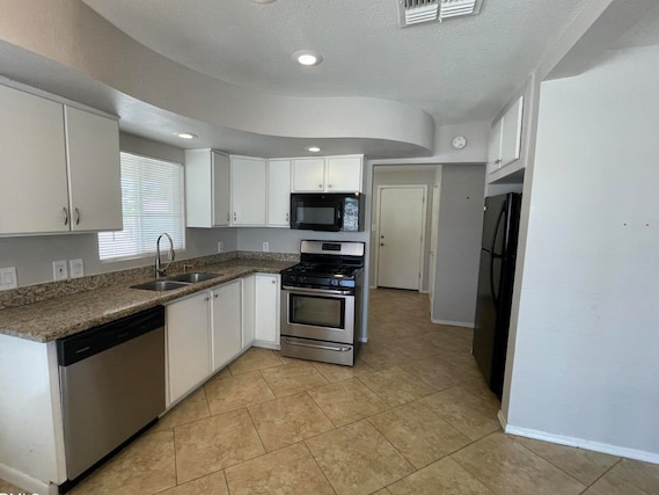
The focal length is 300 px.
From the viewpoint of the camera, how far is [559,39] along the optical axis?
168 centimetres

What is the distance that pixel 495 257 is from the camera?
8.53ft

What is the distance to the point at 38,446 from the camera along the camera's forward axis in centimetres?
149

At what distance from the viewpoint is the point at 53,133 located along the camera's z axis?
5.19 ft

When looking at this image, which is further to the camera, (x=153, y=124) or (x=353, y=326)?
(x=353, y=326)

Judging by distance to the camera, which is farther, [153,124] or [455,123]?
[455,123]

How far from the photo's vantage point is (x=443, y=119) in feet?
9.95

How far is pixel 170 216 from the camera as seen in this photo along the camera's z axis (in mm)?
2927

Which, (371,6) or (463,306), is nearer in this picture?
(371,6)

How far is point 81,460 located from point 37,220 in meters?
1.30

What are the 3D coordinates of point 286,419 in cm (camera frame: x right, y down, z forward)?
(-32, 125, 220)

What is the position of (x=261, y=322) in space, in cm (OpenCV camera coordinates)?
(-75, 82, 327)

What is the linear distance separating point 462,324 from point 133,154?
170 inches

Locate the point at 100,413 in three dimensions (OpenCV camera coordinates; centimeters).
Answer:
(-128, 92, 164)

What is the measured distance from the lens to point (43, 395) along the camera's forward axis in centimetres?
145

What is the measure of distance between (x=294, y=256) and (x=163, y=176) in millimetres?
1638

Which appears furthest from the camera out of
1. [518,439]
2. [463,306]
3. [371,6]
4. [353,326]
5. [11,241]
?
[463,306]

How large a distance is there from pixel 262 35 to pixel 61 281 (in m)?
2.01

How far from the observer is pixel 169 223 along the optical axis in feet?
9.56

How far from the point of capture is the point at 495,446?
202 cm

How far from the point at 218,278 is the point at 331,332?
120cm

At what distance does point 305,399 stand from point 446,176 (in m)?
3.30

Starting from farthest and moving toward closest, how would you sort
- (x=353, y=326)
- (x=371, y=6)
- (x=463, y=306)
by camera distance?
1. (x=463, y=306)
2. (x=353, y=326)
3. (x=371, y=6)
